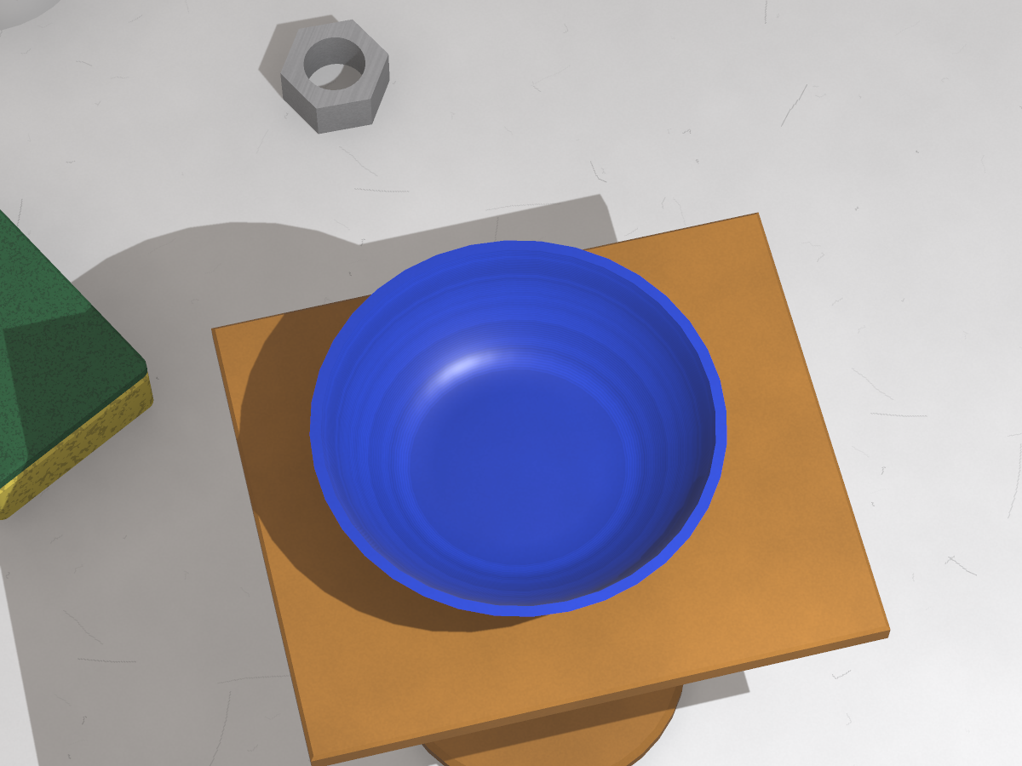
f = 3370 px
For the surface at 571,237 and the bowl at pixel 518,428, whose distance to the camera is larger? surface at 571,237
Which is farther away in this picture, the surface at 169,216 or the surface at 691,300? surface at 169,216
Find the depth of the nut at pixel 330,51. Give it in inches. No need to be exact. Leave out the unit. 45
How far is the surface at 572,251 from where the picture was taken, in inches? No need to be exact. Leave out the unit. 37
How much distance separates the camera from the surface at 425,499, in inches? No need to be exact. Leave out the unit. 36
